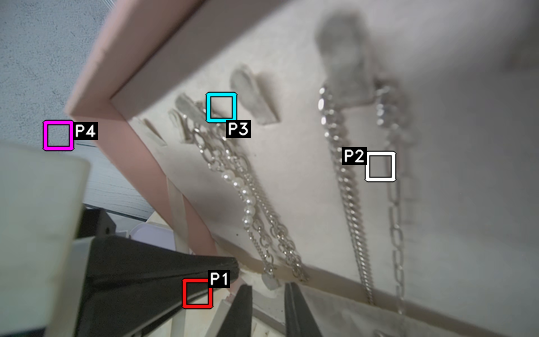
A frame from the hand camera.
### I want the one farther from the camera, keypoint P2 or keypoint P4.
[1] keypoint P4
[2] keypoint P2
1

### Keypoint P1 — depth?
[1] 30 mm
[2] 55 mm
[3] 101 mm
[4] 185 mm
3

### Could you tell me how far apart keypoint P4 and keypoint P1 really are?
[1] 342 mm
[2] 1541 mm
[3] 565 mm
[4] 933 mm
3

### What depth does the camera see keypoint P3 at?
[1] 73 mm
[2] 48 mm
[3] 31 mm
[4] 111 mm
1

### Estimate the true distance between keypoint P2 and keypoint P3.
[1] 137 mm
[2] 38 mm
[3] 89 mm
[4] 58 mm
4

